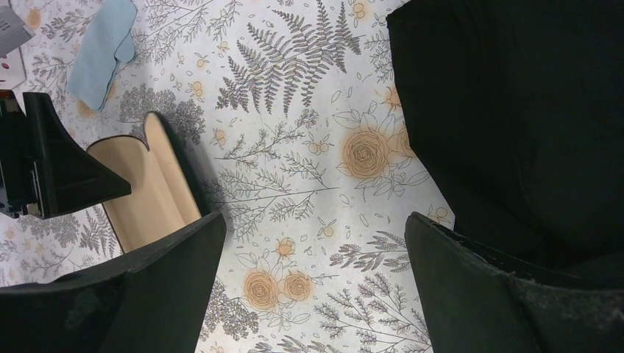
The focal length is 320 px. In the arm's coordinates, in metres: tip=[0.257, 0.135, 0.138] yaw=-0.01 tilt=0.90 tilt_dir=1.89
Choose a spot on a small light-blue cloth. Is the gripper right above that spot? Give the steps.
Small light-blue cloth: pixel (107, 47)
Spot straight below the gripper: (374, 196)
Gap right in the picture ~ -0.324 m
Gap up in the picture ~ 0.171 m
Picture right, in the arm's axes = (cos(yaw), sin(yaw)) = (cos(-0.01), sin(-0.01)) = (1.000, -0.010)
Picture up, in the arm's axes = (-sin(yaw), cos(yaw)) = (0.010, 1.000)
Move = gap right * picture right + gap up * picture up = -0.324 * (1.000, -0.010) + 0.171 * (0.010, 1.000) = (-0.322, 0.174) m
New position = tip + move = (0.257, 0.135) + (-0.322, 0.174) = (-0.065, 0.309) m
Distance to move = sqrt((-0.322)**2 + 0.174**2) = 0.366 m
Lined up (within 0.02 m)? 0.366 >= 0.02, so no
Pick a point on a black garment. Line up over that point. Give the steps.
Black garment: pixel (510, 65)
Spot straight below the gripper: (374, 196)
Gap right in the picture ~ 0.095 m
Gap up in the picture ~ 0.090 m
Picture right, in the arm's axes = (cos(yaw), sin(yaw)) = (cos(-0.01), sin(-0.01)) = (1.000, -0.010)
Picture up, in the arm's axes = (-sin(yaw), cos(yaw)) = (0.010, 1.000)
Move = gap right * picture right + gap up * picture up = 0.095 * (1.000, -0.010) + 0.090 * (0.010, 1.000) = (0.096, 0.089) m
New position = tip + move = (0.257, 0.135) + (0.096, 0.089) = (0.353, 0.224) m
Distance to move = sqrt(0.096**2 + 0.089**2) = 0.131 m
Already lined up (within 0.02 m)? 0.131 >= 0.02, so no
